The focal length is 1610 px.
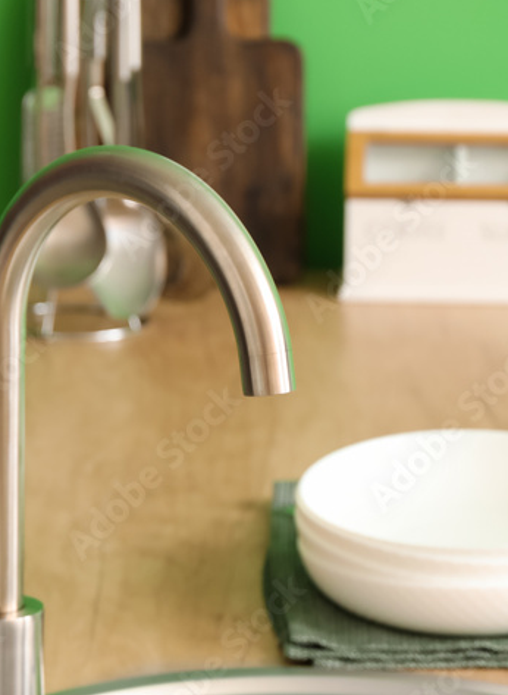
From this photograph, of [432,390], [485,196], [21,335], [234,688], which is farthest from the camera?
[485,196]

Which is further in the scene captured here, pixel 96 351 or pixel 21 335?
pixel 96 351

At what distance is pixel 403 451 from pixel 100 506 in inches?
10.4

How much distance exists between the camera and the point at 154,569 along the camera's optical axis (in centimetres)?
124

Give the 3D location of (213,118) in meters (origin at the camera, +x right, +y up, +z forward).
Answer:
(-0.05, 0.28, 2.01)

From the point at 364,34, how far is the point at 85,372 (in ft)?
2.09

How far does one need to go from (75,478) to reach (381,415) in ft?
1.04

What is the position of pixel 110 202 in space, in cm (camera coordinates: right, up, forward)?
(-16, 16, 183)

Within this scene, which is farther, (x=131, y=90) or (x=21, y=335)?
(x=131, y=90)

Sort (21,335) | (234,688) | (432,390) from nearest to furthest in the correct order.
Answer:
1. (21,335)
2. (234,688)
3. (432,390)

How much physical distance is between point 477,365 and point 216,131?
0.51 meters

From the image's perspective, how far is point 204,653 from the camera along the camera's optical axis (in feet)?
3.63

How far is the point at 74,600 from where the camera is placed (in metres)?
1.19

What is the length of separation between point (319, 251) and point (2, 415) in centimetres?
134

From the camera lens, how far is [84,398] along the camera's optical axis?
1621 mm

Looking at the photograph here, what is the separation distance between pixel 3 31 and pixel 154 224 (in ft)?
1.27

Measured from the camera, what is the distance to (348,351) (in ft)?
5.78

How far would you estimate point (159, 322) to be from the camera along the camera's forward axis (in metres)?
1.89

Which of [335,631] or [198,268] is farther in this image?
[198,268]

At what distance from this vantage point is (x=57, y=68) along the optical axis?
190cm

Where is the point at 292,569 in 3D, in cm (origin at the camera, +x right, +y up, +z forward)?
(3, -17, 120)

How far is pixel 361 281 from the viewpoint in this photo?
1.95 metres

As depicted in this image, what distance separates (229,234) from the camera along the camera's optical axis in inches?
29.1
